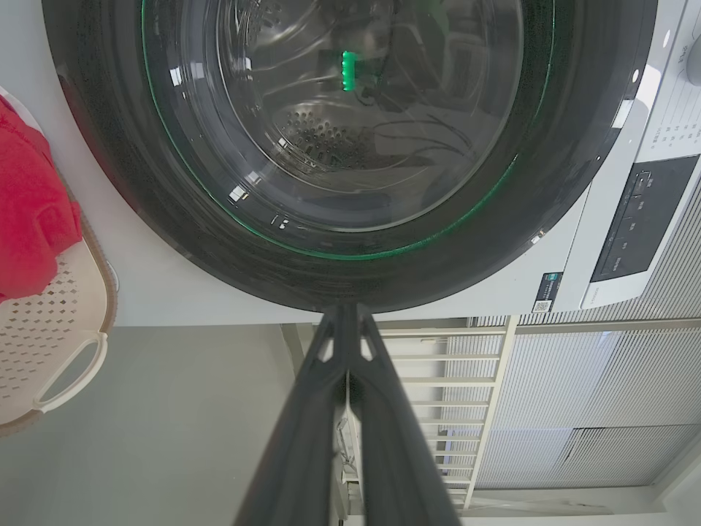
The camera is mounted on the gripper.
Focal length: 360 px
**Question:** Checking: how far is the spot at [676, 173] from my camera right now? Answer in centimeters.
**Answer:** roughly 33.8 centimeters

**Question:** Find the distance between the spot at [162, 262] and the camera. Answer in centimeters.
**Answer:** roughly 43.8 centimeters

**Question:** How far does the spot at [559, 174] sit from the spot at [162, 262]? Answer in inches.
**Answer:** roughly 17.8 inches

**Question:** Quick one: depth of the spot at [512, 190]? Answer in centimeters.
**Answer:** roughly 35.1 centimeters

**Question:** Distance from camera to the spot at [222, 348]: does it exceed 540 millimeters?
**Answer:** yes

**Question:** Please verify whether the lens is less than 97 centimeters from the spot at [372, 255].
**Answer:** yes

